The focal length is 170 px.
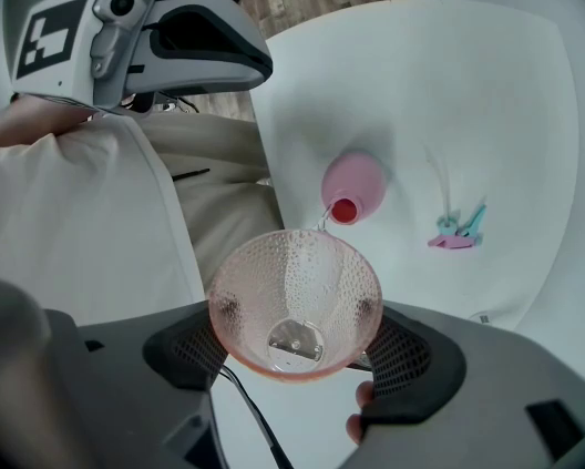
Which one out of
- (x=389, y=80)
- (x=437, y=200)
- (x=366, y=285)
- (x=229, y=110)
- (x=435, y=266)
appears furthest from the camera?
(x=229, y=110)

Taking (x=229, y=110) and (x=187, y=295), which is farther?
(x=229, y=110)

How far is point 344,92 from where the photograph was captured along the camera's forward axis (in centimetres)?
19.1

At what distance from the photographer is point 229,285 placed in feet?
0.27

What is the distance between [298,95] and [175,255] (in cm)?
28.9

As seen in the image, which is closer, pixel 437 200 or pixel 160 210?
pixel 160 210

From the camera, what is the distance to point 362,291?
0.08 metres

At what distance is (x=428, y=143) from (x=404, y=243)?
6.54 inches

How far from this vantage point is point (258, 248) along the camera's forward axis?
3.64 inches

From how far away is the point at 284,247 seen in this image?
0.10 m

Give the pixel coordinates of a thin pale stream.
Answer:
[326,217]

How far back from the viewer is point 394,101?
16.9 cm

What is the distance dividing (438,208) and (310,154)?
225 mm

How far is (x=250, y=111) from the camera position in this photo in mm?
1020

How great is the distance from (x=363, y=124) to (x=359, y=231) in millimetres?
176

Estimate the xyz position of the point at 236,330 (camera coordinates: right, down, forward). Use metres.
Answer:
(-0.029, 0.050, 0.079)

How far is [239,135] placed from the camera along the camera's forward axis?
1.134 feet

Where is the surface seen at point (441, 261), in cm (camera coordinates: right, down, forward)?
(26.7, 5.3, 24.2)
